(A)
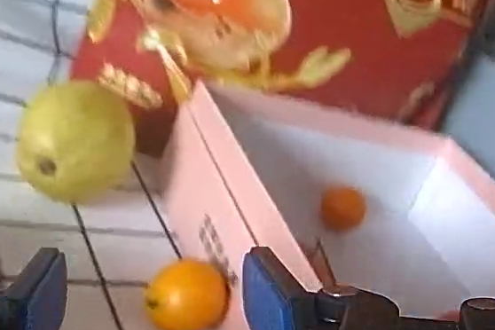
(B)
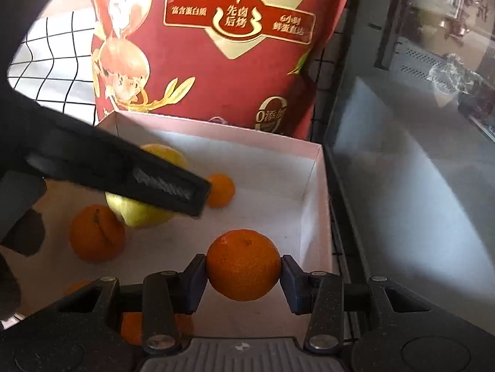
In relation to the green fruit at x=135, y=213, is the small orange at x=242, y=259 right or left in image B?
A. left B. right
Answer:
B
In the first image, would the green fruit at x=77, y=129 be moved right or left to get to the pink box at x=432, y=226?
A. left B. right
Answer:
B
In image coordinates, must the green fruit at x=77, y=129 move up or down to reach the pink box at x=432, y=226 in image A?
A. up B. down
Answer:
B
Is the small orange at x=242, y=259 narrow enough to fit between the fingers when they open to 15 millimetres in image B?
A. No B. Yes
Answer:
A
